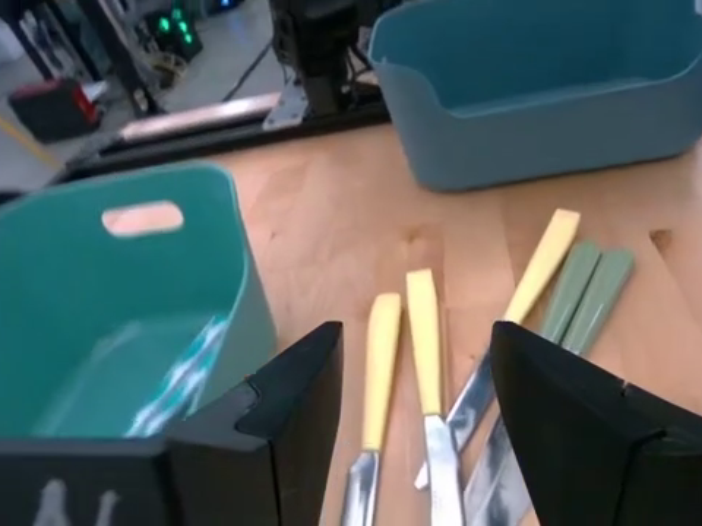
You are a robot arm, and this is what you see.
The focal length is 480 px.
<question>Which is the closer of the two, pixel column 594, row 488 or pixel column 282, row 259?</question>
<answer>pixel column 594, row 488</answer>
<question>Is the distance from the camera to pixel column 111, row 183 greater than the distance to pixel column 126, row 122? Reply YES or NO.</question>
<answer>NO</answer>
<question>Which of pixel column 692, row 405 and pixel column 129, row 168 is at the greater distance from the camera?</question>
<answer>pixel column 129, row 168</answer>
